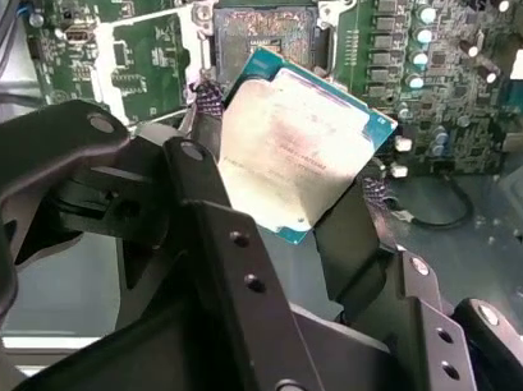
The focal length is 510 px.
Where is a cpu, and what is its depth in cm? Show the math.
Location: (298, 152)
Edges: (224, 109), (348, 186)
Size in the image = sqrt((348 - 224)^2 + (186 - 109)^2) = 146 px
Physical size: about 4.3 cm
Distance = focal length * physical size / size in the image = 510 * 4.3 / 146 = 15.0 cm
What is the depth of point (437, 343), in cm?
8.9
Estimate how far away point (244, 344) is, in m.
0.066
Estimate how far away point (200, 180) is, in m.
0.101
